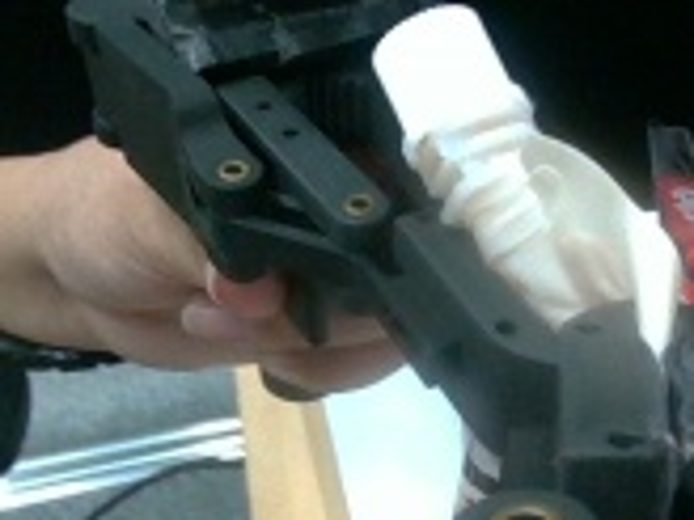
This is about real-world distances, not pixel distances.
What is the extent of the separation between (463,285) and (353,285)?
0.026m

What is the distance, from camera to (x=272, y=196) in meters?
0.164

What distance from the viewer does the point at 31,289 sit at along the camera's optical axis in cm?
27.1

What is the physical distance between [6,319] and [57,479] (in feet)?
4.041

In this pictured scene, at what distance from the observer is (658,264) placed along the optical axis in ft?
0.379

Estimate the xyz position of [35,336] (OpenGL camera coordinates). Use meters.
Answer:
(-0.085, -0.022, -0.284)

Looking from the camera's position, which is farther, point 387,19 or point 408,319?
point 387,19

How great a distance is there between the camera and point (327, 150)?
0.545 feet

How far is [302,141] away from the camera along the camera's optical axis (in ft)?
0.550

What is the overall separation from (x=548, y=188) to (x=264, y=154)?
0.059 metres

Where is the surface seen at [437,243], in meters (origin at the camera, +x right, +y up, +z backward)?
(0.014, 0.003, -0.140)

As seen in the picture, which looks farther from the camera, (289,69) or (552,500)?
(289,69)

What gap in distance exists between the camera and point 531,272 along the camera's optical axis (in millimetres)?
129

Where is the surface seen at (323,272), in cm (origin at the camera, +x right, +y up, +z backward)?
(-0.3, -0.2, -15.7)

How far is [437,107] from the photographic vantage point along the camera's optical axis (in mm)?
131

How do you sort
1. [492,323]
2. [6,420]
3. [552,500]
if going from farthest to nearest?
[6,420] → [492,323] → [552,500]

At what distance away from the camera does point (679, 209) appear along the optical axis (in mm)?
326

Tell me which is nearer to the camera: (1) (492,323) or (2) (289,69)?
(1) (492,323)

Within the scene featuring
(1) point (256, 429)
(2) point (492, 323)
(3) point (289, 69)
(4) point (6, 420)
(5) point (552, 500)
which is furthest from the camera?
(1) point (256, 429)

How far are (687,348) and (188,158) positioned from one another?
0.096 m

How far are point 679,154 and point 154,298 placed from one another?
18.5cm

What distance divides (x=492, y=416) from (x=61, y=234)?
143mm

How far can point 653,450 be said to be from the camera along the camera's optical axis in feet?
0.241
